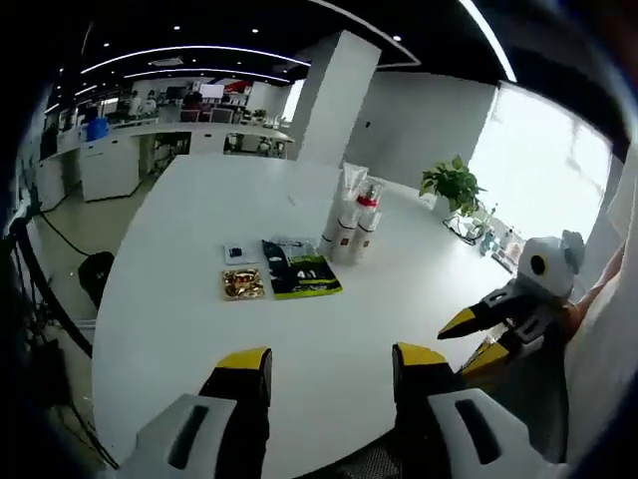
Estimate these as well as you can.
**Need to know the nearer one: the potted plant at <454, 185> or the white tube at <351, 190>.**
the white tube

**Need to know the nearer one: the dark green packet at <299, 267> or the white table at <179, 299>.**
the white table

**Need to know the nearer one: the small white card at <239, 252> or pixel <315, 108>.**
the small white card at <239, 252>

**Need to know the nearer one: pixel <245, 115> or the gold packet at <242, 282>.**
the gold packet at <242, 282>

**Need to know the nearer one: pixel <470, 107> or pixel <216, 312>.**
pixel <216, 312>

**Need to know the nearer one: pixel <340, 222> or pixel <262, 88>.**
pixel <340, 222>

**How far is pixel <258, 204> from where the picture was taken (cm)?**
52.0 centimetres

